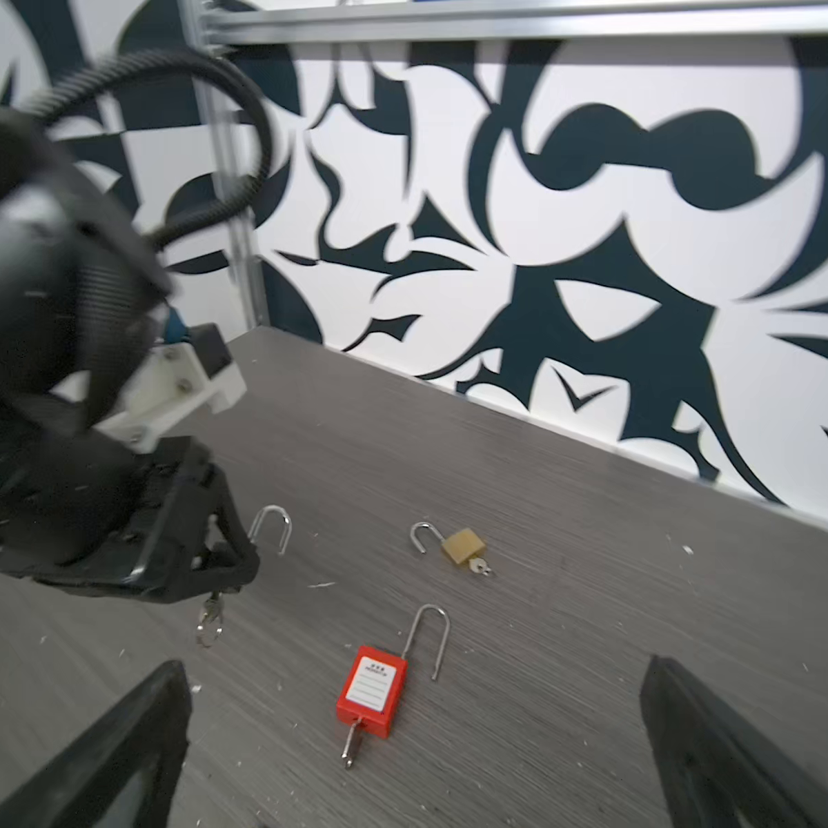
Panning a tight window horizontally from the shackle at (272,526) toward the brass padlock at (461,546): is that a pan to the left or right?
right

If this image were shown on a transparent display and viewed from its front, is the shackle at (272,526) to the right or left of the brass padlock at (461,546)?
left

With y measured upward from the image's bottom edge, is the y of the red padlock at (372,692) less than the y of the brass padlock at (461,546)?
yes

